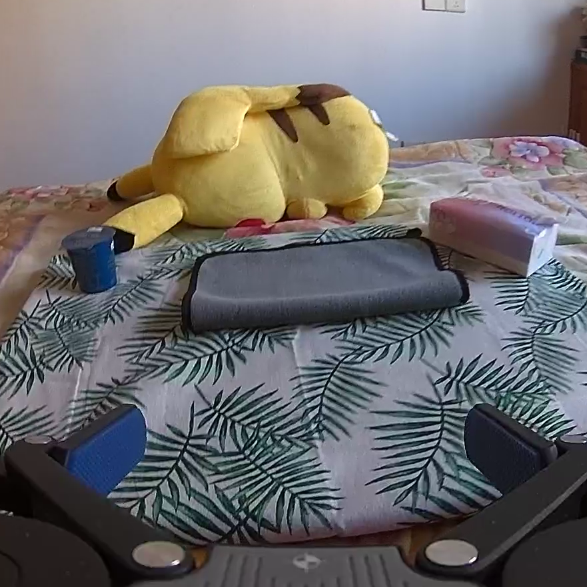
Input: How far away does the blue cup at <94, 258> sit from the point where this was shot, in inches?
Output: I'd estimate 20.9in.
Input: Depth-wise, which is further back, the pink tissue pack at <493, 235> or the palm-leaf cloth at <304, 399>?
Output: I'd go with the pink tissue pack.
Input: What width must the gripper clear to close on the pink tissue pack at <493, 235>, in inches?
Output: The pink tissue pack at <493, 235>: about 2.9in.
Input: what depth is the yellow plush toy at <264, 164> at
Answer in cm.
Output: I'd estimate 72.9cm.
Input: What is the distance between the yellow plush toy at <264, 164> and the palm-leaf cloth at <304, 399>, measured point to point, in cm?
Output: Looks like 44.5cm.
